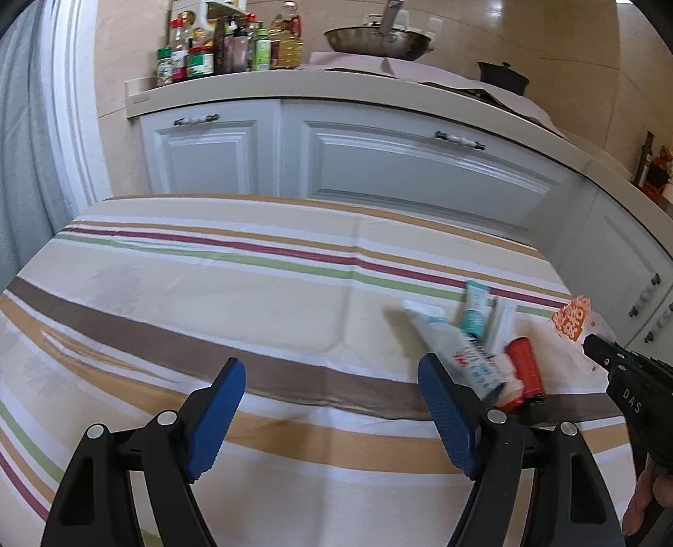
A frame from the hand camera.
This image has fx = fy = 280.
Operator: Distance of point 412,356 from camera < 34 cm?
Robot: yes
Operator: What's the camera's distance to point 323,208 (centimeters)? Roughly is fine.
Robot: Looks like 34 cm.
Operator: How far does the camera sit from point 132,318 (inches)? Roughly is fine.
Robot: Close to 7 in.
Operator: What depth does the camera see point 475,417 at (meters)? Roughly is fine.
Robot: Its depth is about 0.07 m.
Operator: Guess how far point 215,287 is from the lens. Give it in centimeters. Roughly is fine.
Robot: About 22 cm.
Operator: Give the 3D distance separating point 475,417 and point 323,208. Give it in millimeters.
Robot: That's roughly 306 mm.
